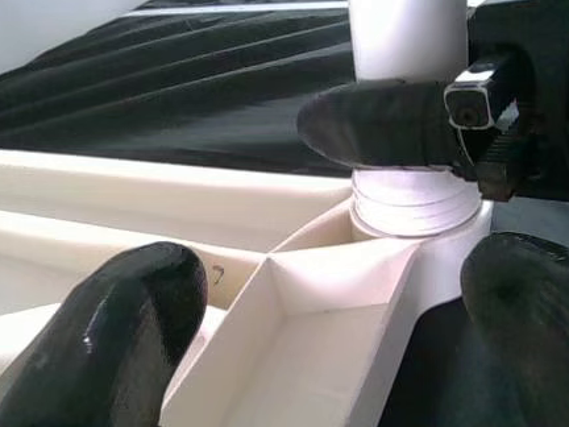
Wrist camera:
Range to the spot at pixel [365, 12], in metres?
0.172 metres.
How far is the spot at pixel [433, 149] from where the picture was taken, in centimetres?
15.4 centimetres.
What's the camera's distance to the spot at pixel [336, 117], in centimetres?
17.9 centimetres.
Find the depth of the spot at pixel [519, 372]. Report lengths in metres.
0.082 metres.
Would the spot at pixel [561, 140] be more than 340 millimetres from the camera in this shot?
No.
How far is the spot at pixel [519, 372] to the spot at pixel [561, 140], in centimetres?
7.8 centimetres.
